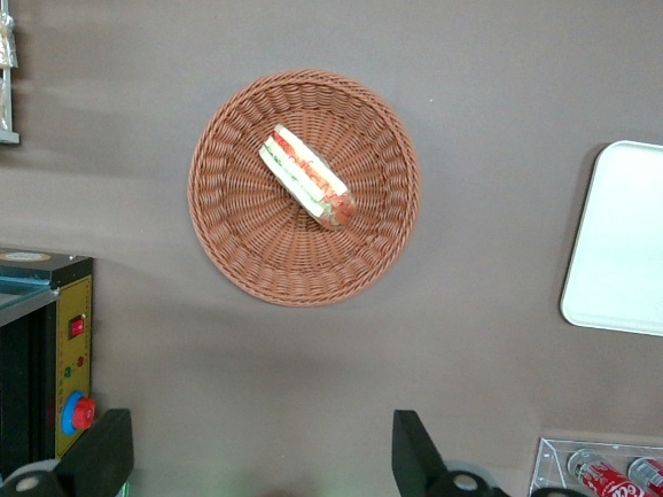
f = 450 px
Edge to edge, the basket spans 29.0 cm.
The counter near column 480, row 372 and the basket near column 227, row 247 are 41.8 cm apart.
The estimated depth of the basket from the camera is 59.5 cm.
